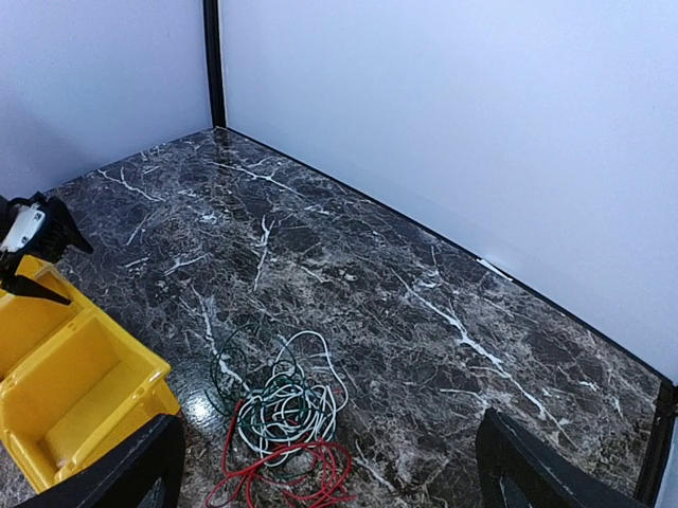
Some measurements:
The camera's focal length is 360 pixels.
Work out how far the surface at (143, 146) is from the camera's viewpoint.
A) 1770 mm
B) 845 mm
B
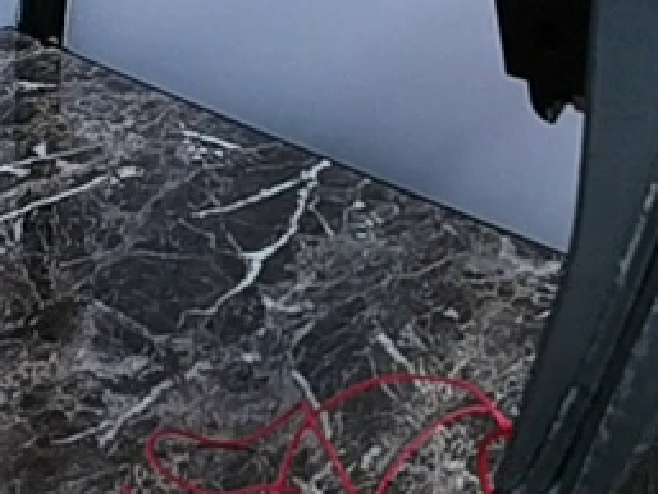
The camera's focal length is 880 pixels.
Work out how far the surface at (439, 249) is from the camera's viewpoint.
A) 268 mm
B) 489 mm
B
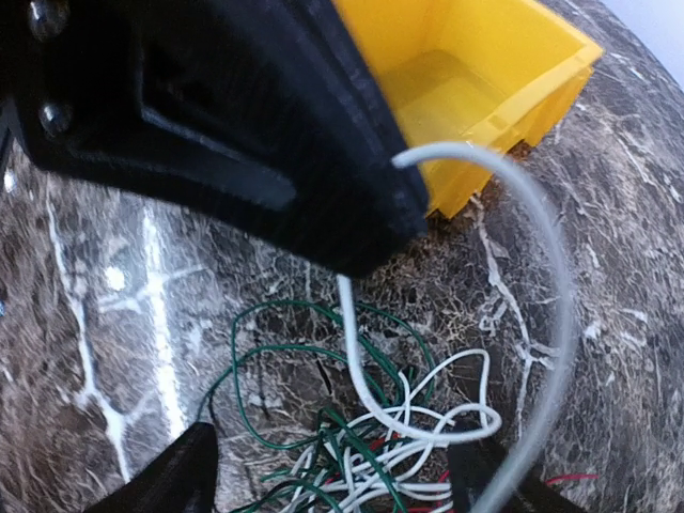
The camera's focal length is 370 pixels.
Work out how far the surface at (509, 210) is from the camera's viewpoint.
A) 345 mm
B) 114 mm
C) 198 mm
C
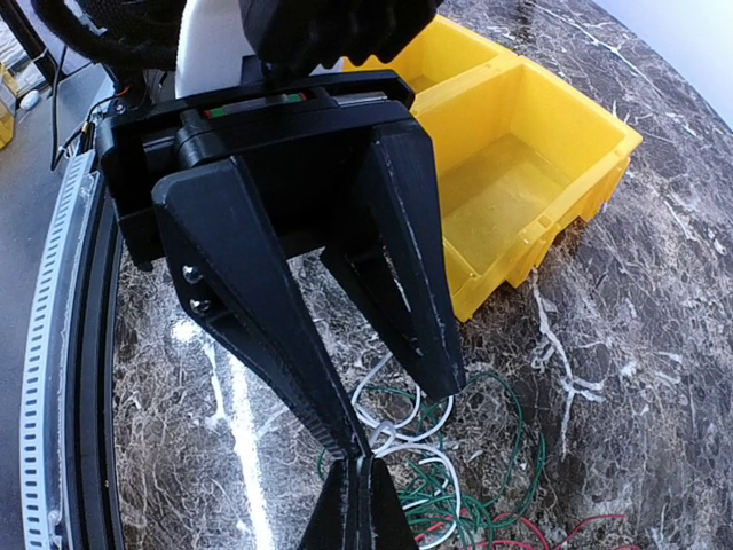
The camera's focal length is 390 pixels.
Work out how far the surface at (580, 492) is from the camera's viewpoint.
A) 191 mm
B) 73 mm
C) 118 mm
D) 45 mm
A
